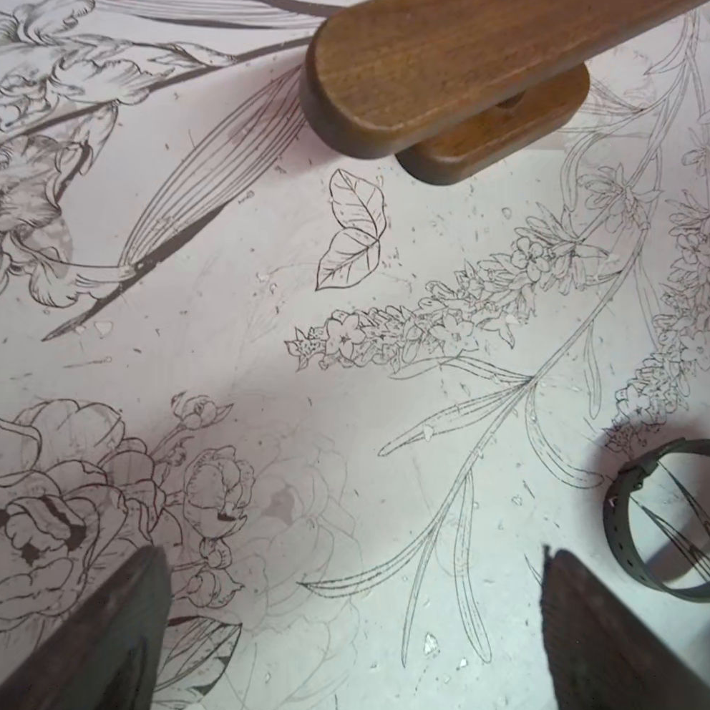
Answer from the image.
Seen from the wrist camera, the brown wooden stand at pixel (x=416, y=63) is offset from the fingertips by 0.021 m right.
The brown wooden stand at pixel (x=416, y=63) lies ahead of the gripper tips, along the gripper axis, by 0.132 m.
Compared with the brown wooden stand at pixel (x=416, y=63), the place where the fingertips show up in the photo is lower.
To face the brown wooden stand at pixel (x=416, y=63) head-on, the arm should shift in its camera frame up.
